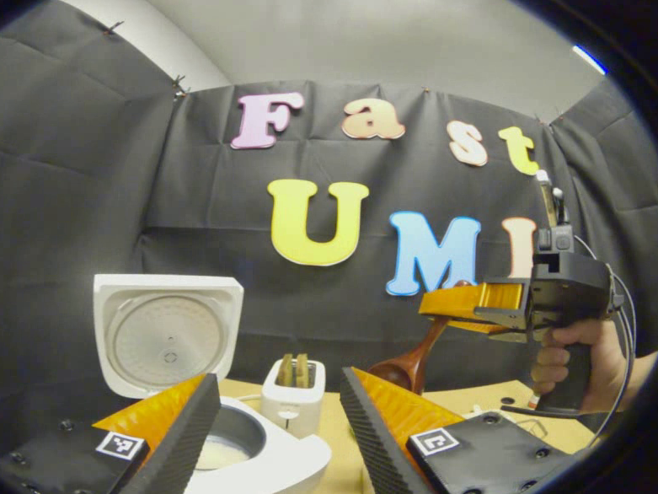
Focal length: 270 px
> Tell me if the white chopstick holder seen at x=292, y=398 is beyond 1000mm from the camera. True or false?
False.
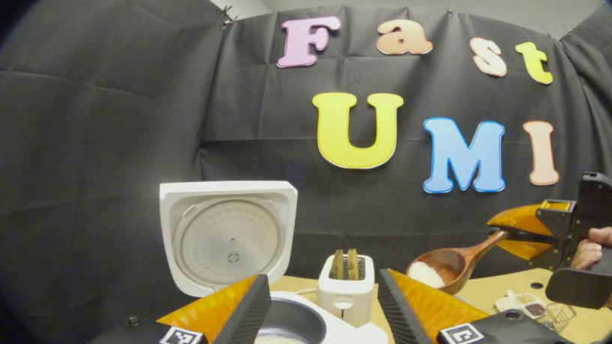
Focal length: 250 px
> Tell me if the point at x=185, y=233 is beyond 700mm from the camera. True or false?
False.
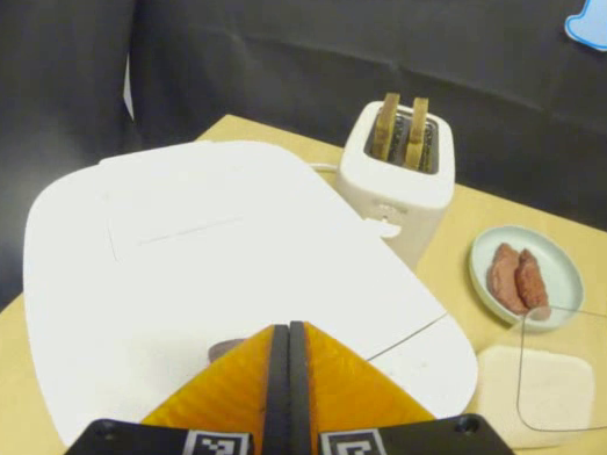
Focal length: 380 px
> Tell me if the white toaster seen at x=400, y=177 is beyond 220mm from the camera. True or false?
True.
